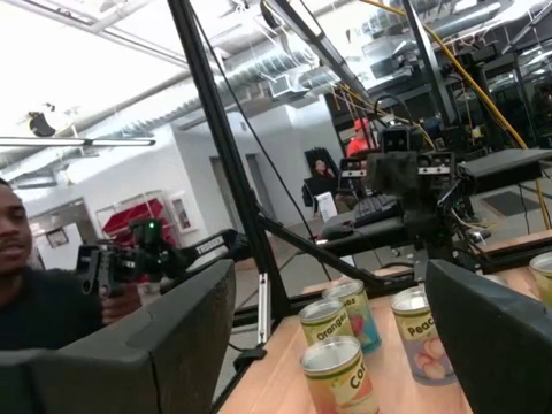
If a detector's box slid from the silver-topped can @ 432,372 onto the yellow-green can @ 322,316 by mistake, did it slide right or left? Answer in JSON. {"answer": "left"}
Which word wrongly describes where the silver-topped can @ 432,372 is relative to the yellow-green can @ 322,316, left or right? Answer in JSON. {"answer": "left"}
